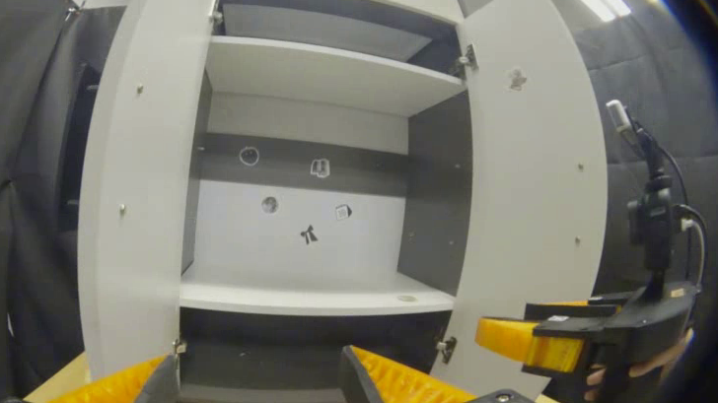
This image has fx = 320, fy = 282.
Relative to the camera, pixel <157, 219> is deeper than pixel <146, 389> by 7 inches.
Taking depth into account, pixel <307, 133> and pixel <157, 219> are 17 inches apart.
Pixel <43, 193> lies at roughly 23 inches from the camera.
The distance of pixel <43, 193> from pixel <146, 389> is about 39 inches.
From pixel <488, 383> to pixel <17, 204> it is 52 inches.
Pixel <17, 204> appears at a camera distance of 21 inches.
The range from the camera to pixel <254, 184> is 25 inches.
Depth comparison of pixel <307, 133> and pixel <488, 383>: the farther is pixel <307, 133>.
